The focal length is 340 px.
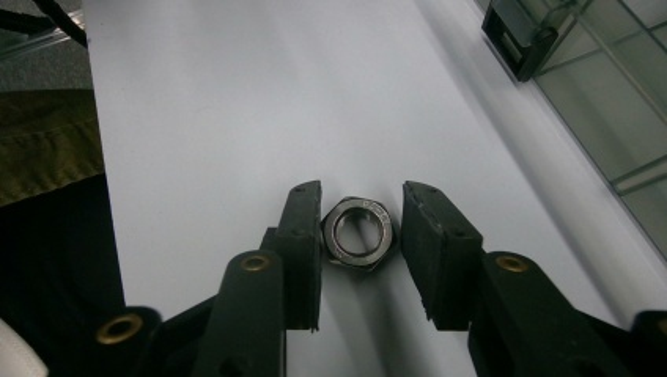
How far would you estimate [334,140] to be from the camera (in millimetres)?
125

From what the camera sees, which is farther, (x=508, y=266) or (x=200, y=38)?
(x=200, y=38)

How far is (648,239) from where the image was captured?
0.103 meters

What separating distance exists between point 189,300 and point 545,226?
118 millimetres

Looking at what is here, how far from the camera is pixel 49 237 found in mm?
179

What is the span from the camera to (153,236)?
12.1cm

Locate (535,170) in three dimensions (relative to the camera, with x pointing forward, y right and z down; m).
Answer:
(0.114, 0.068, -0.006)

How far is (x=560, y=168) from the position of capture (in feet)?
0.374

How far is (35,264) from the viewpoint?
0.177 m

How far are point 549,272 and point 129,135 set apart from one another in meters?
0.157

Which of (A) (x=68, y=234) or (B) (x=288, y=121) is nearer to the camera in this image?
(B) (x=288, y=121)

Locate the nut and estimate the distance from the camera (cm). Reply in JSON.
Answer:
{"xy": [359, 233], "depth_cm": 10.0}

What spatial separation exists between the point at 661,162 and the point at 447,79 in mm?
68

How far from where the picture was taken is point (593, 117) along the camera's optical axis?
10.4 cm

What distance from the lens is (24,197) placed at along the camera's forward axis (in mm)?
153

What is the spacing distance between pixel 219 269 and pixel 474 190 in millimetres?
89

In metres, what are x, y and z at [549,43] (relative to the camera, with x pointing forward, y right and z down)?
(0.102, 0.065, -0.043)

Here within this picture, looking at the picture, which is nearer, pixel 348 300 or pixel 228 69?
pixel 348 300
